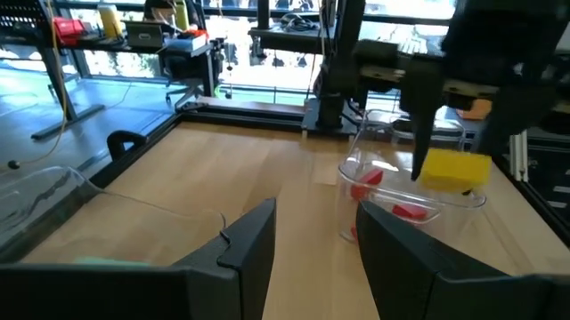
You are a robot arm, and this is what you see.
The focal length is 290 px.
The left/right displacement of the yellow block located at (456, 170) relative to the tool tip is 4.2 inches right.
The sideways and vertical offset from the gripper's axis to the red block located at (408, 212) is 6.7 inches right and 6.4 inches down.
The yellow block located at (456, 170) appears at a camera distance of 7.8 inches.
